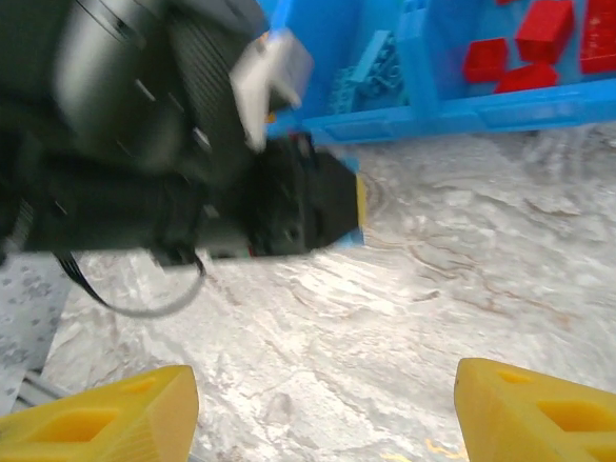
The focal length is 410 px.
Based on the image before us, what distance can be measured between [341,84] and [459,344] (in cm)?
30.0

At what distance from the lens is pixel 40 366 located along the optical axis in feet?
2.430

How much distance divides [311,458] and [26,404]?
0.568 meters

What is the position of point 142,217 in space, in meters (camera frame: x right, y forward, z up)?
(-0.065, 0.163, 0.005)

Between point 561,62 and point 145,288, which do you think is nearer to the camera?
point 561,62

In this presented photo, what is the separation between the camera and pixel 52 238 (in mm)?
143

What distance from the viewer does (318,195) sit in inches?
8.14

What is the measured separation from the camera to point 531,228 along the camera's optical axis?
1.044ft

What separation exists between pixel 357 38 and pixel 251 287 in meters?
0.326

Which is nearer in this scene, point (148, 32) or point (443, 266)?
point (148, 32)

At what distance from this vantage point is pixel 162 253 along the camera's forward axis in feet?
0.608

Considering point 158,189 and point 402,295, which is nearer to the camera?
point 158,189

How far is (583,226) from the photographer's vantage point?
29.7cm

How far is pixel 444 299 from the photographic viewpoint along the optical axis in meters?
0.341

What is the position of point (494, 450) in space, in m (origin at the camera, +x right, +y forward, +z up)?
(0.034, 0.074, -0.040)

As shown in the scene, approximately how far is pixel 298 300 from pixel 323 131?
0.176 metres

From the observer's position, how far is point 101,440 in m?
0.062
